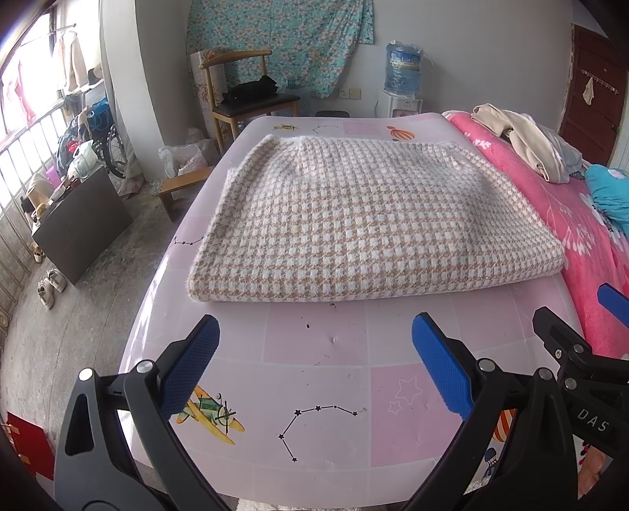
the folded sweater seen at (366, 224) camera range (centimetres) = 23
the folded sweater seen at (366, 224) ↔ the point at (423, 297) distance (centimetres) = 10
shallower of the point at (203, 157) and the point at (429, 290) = point at (429, 290)
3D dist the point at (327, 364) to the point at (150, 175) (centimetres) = 168
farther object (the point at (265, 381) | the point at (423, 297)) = point at (423, 297)
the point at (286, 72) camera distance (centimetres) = 133
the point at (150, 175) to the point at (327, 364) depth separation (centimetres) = 109
